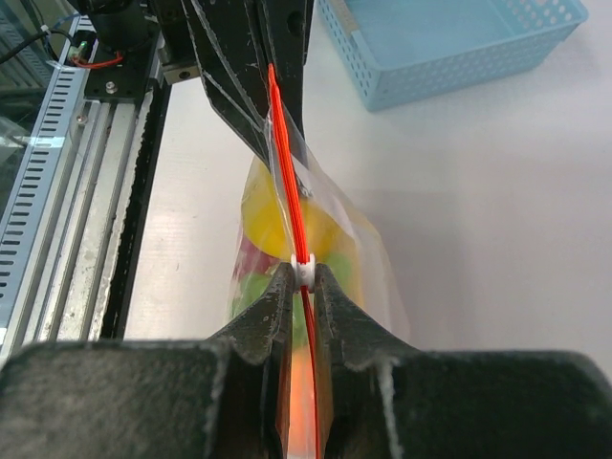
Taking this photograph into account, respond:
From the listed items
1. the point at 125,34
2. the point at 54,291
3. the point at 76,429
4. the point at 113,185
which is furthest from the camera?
the point at 125,34

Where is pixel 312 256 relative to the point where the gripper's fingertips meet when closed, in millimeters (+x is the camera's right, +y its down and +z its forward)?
(3, -6, 1)

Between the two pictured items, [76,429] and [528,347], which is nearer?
[76,429]

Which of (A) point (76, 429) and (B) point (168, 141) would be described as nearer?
(A) point (76, 429)

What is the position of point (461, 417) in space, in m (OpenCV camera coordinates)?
(0.012, 0.015, 0.030)

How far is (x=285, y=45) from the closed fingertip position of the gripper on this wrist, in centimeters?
9.4

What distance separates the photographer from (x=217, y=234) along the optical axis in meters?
0.406

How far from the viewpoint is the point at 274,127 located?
6.18 inches

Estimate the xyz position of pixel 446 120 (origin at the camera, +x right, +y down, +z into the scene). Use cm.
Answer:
(17.6, -13.9, 47.9)

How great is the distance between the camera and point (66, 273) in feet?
1.247

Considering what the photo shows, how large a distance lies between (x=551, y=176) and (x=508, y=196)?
0.068 m

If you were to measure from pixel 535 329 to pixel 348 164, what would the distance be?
0.269 metres

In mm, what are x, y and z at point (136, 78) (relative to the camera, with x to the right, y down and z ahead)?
(-217, -189, 466)

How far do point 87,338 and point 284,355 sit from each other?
1.145 feet

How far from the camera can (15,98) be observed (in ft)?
3.258

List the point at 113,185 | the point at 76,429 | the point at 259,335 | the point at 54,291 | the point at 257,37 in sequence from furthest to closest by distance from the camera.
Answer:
the point at 113,185 > the point at 54,291 > the point at 257,37 > the point at 259,335 > the point at 76,429

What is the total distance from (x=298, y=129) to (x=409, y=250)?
10.78 inches

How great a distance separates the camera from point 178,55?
19.1cm

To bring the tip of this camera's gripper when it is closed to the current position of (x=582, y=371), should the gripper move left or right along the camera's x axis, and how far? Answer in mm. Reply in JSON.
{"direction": "right", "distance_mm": 26}

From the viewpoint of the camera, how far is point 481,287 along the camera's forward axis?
1.315 feet

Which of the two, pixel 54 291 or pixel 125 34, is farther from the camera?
pixel 125 34

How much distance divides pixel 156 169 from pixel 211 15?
0.324 meters

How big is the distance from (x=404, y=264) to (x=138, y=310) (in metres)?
0.280

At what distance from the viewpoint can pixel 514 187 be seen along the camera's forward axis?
0.449 meters

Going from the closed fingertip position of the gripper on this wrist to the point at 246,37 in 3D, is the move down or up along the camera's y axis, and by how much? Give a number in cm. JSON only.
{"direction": "up", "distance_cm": 9.3}

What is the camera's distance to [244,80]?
0.156 meters

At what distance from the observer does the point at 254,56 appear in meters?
0.153
